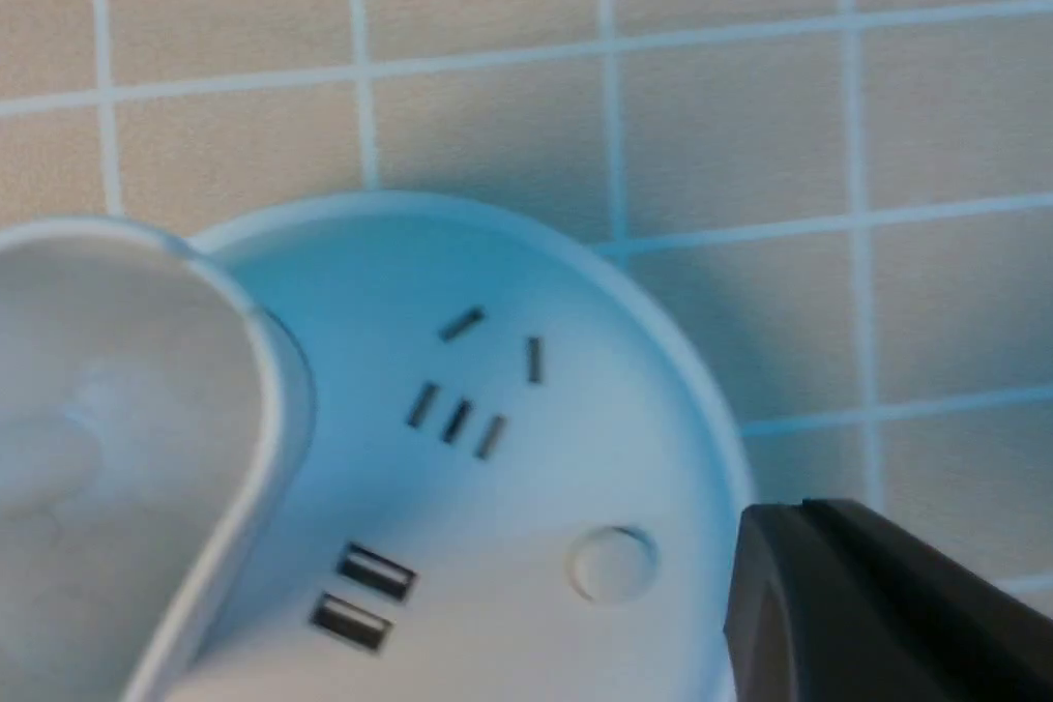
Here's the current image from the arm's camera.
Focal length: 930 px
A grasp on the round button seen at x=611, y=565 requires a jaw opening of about 0.6in.
